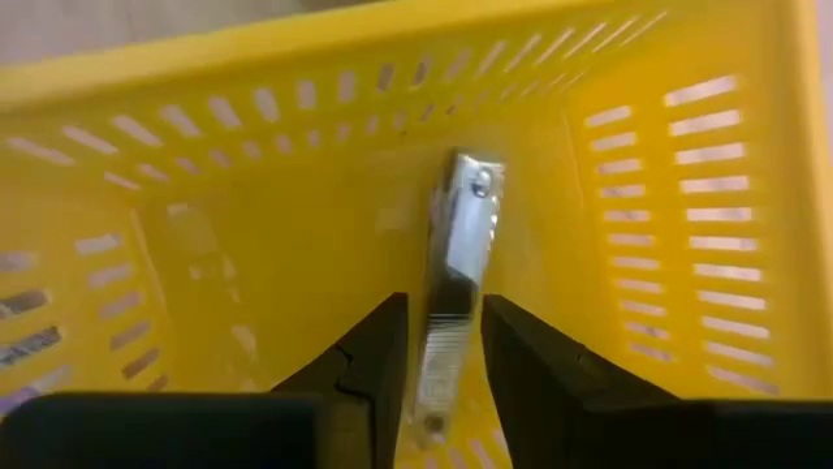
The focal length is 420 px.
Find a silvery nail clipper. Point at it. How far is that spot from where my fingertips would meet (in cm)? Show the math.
Where the fingertips would meet: at (454, 308), depth ≈ 10.9 cm
Silvery nail clipper: at (454, 282), depth ≈ 10.4 cm
Forward = object depth − fingertip depth = 10.4 − 10.9 = -0.5 cm
Right of the fingertips ≈ 0.0 cm
Down from the fingertips ≈ -0.7 cm
Distance = √(forward² + right² + down²) = √((-0.5)² + 0.0² + (-0.7)²) = 0.9 cm
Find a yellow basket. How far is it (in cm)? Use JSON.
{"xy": [677, 196], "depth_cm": 10.7}
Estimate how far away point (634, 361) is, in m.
0.13
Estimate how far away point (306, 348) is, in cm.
11.3
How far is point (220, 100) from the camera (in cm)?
6.4
